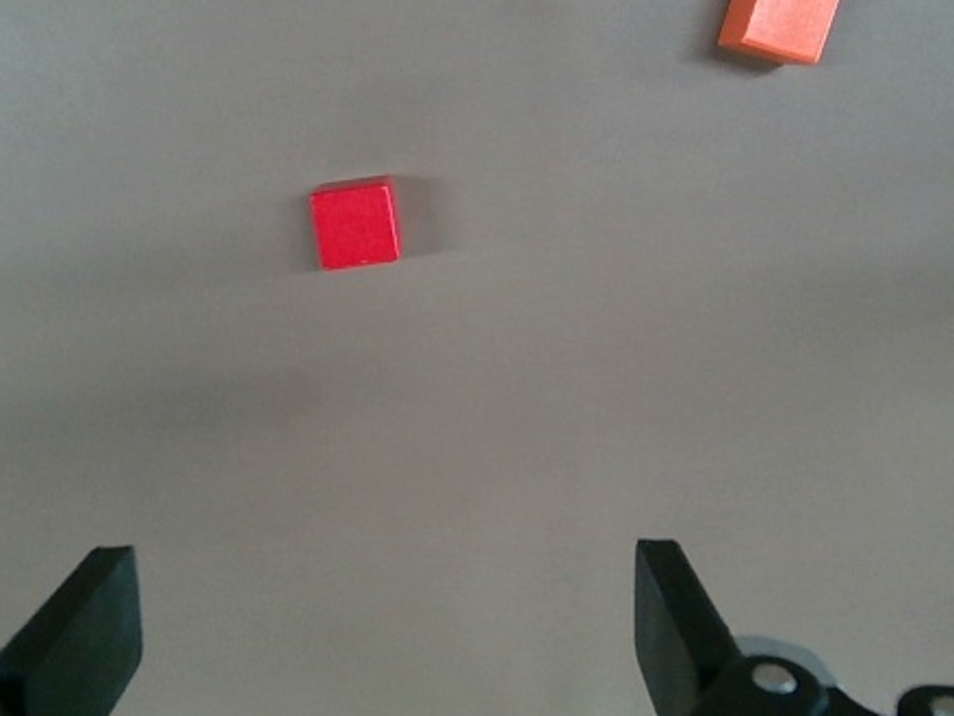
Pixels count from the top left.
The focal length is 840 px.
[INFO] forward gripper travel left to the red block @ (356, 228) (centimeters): 36.1
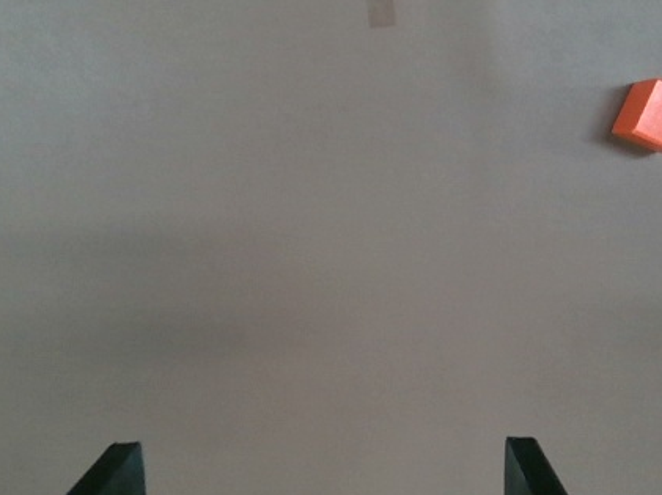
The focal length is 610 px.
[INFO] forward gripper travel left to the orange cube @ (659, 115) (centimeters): 34.6
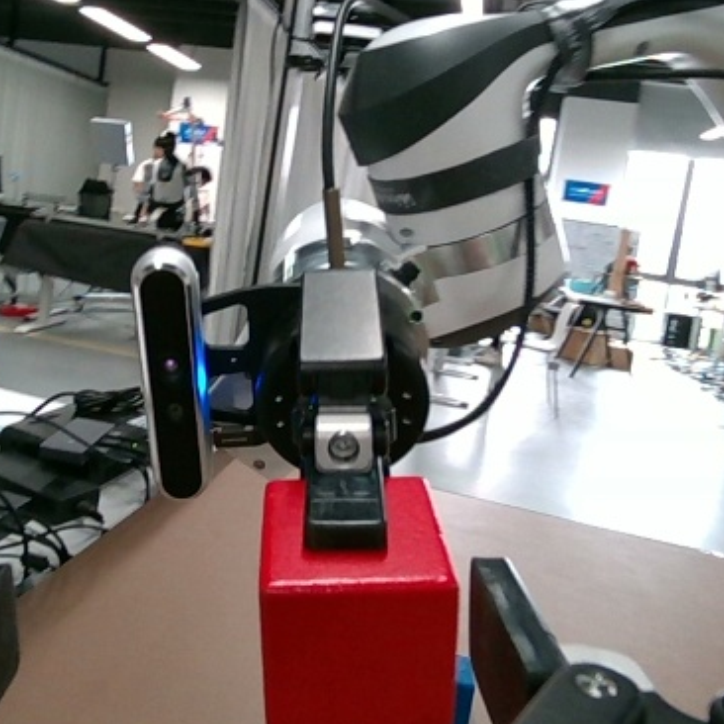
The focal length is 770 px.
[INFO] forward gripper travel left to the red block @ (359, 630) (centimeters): 8.7
